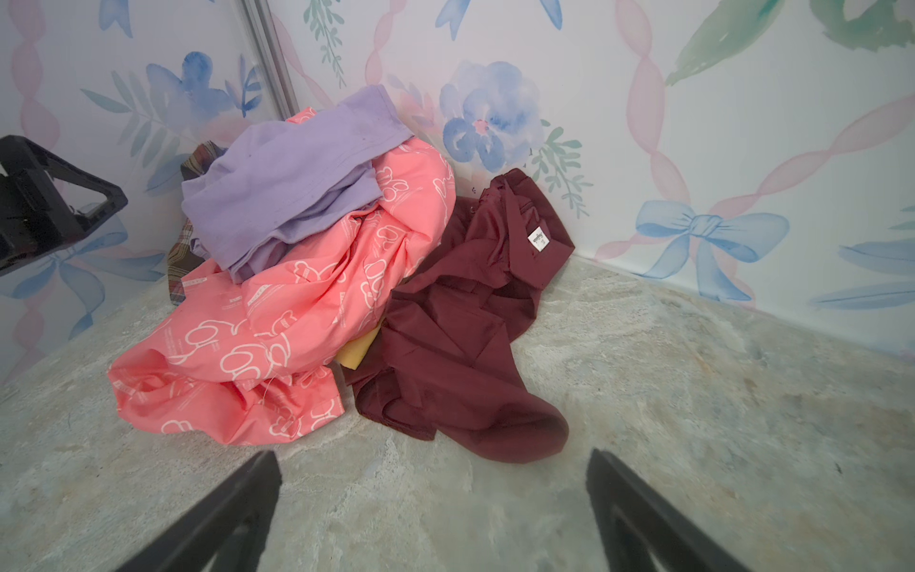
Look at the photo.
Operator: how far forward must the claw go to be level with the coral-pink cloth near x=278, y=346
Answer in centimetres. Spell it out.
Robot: Eighteen centimetres.
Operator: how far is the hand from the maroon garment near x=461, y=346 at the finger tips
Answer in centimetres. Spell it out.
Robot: Twenty-five centimetres.
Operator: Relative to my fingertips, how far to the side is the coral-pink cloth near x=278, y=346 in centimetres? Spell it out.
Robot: Fourteen centimetres left.
